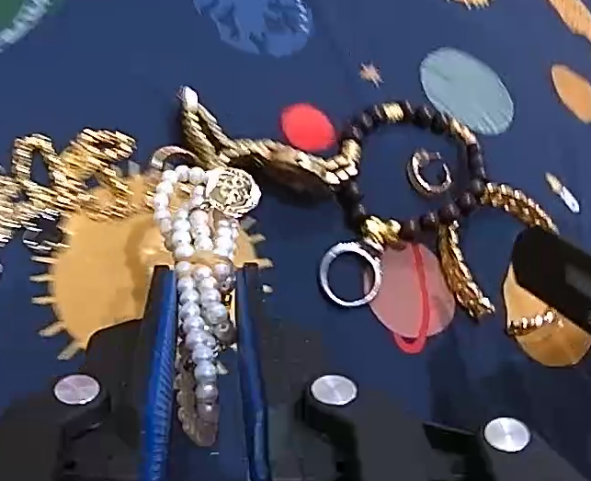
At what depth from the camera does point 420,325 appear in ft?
0.591

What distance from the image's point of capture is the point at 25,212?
15.0cm

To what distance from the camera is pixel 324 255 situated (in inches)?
7.09

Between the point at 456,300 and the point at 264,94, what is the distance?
0.100 metres

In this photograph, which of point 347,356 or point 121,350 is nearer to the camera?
point 121,350

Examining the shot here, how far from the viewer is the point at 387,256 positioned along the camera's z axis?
0.188 m

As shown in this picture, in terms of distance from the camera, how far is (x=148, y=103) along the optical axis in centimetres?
18.1

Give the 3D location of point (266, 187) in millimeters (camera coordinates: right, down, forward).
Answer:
(-9, -17, 183)

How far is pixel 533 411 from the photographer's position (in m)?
0.180

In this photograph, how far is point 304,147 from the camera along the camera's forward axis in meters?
0.196

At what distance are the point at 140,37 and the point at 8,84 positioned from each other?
0.053 m

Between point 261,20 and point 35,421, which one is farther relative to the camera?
point 261,20

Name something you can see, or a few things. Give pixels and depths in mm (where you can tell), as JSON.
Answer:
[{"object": "gold bangle", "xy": [471, 264]}, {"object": "gold watch", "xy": [260, 154], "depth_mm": 175}, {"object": "dark bead bracelet", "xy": [416, 172]}, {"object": "white pearl bracelet", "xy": [200, 273]}, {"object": "gold chain", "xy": [39, 181]}]

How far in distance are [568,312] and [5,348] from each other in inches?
5.79

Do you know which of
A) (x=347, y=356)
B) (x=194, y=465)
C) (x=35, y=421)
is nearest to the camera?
(x=35, y=421)

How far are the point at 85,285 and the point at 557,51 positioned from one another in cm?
27.4

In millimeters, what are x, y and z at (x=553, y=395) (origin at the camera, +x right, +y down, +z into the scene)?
(94, 59, 186)

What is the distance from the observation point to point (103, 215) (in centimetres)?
15.9
